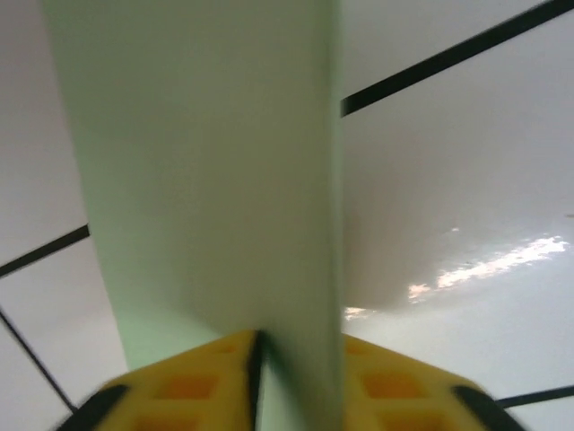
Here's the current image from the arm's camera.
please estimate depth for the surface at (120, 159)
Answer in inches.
4.0 inches
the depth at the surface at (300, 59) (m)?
0.084 metres
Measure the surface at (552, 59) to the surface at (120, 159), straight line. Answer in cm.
11.0 centimetres
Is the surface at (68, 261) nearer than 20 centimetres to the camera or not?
yes
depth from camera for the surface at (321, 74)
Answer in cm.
8.5 centimetres
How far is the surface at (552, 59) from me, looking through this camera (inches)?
3.0 inches
